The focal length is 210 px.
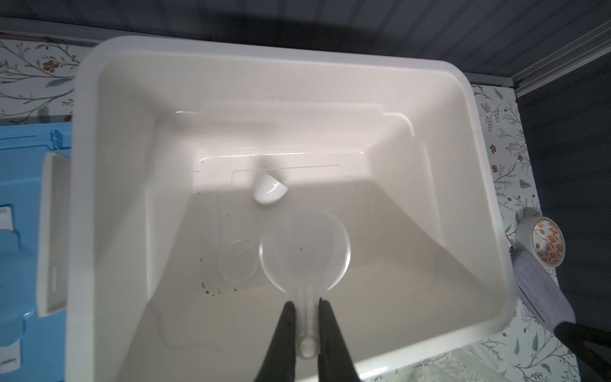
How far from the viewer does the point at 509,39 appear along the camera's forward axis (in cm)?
40.9

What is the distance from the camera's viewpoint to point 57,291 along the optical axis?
5.14 inches

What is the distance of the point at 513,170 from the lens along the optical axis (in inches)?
17.74

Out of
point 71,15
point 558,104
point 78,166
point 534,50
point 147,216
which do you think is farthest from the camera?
point 558,104

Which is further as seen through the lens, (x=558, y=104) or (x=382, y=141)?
(x=558, y=104)

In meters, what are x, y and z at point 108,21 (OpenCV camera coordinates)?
(-0.290, -0.234, 0.315)

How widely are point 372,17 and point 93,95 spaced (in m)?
0.377

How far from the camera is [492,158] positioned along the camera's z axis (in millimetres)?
443

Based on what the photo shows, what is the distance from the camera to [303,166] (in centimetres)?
33.9

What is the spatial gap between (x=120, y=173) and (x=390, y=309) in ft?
0.836

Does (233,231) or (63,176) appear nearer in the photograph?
(63,176)

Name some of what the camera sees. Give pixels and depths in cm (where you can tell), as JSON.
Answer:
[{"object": "white bin", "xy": [251, 53], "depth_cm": 16.5}, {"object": "clear funnel", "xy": [304, 251]}]

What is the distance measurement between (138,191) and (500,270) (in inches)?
12.45

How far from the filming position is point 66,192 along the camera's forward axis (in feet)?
0.464

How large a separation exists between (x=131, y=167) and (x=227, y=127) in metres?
0.107

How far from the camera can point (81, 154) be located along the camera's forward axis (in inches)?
5.08

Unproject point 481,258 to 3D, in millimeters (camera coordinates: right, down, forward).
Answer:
(171, 61, 209)

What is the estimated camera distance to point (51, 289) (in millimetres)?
129
